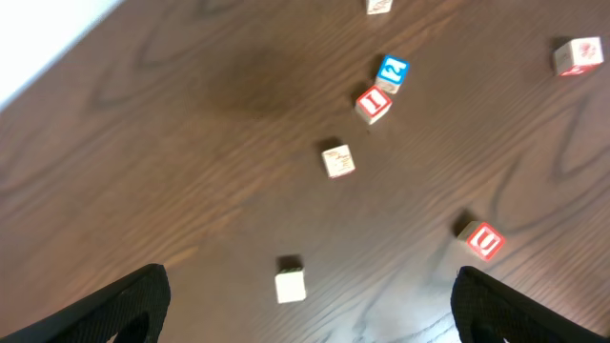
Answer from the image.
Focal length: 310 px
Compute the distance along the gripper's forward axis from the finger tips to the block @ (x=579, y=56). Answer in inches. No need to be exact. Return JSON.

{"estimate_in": 12}

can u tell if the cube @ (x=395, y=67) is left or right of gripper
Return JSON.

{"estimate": "right"}

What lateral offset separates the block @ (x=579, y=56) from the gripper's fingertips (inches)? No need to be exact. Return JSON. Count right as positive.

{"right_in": 12}

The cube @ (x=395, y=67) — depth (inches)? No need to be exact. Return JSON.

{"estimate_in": 14}

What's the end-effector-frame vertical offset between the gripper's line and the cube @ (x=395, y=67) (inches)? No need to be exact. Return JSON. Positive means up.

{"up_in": 1}

